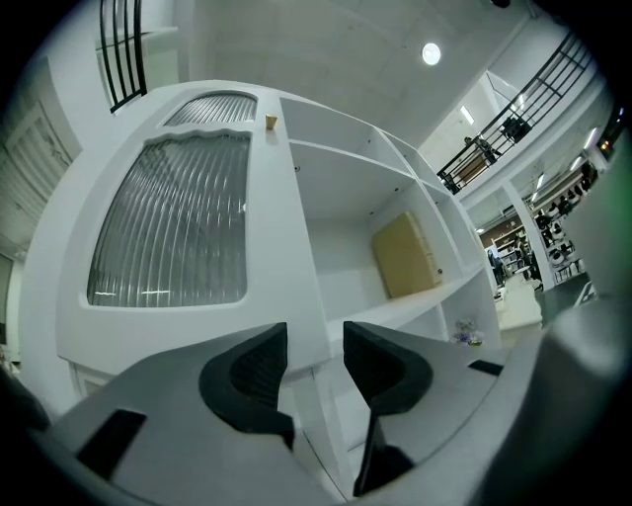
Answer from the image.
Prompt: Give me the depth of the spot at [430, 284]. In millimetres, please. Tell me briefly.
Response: The spot at [430, 284] lies at roughly 337 mm from the camera.

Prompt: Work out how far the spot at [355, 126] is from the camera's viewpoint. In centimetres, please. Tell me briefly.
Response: From the viewpoint of this photo, the spot at [355, 126] is 48.4 cm away.

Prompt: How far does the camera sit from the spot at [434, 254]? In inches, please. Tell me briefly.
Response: Along the camera's viewing axis, the spot at [434, 254] is 14.0 in out.

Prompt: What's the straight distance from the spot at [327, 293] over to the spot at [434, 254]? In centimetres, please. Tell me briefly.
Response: Measured point to point, the spot at [327, 293] and the spot at [434, 254] are 32.6 cm apart.

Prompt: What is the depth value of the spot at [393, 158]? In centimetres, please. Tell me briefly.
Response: Looking through the camera, the spot at [393, 158] is about 44.7 cm away.

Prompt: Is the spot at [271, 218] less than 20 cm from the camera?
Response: Yes

